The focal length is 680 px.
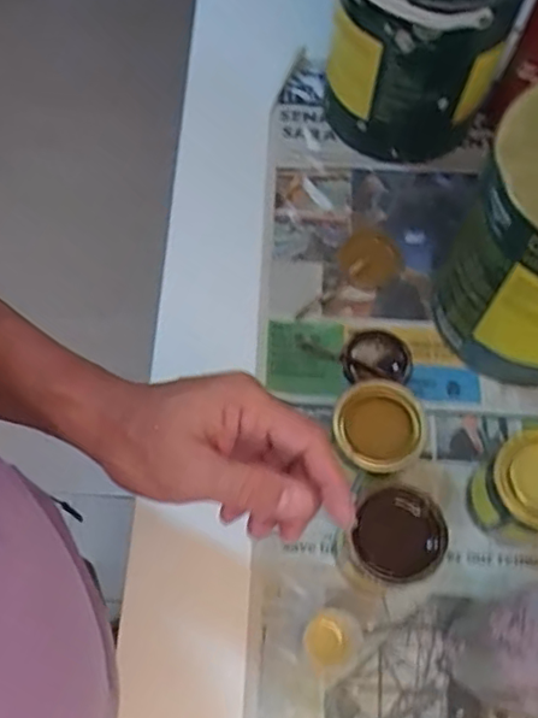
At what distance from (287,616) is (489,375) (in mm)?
271

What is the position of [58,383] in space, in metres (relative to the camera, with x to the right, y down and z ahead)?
(-0.113, 0.013, 0.362)

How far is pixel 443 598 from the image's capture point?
0.540 metres

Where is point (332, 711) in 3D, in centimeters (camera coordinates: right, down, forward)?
(4.7, 26.4, 50.7)

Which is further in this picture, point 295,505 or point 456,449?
point 456,449

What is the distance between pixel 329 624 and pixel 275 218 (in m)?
0.374

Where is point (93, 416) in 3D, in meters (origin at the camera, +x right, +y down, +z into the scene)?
(-0.093, 0.030, 0.357)

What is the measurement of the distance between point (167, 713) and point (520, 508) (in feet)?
0.996

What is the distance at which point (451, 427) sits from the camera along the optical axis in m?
0.597

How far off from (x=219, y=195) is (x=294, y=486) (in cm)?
81.1

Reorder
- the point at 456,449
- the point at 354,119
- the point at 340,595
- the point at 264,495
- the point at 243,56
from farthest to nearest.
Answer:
1. the point at 243,56
2. the point at 354,119
3. the point at 456,449
4. the point at 340,595
5. the point at 264,495

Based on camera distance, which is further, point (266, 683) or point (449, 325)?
point (449, 325)

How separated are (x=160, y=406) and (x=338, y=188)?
0.408 metres

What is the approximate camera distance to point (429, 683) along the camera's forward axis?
1.696ft

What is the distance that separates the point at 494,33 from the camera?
1.820 feet

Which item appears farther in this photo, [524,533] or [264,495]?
[524,533]

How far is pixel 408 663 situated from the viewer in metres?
0.520

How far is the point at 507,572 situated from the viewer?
551 mm

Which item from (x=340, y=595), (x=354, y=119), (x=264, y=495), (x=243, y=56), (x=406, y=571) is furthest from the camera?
(x=243, y=56)

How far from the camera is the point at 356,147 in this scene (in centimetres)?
69.3

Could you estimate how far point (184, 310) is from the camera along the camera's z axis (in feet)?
4.254

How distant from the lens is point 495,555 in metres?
0.555

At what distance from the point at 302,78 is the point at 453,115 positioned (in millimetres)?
181
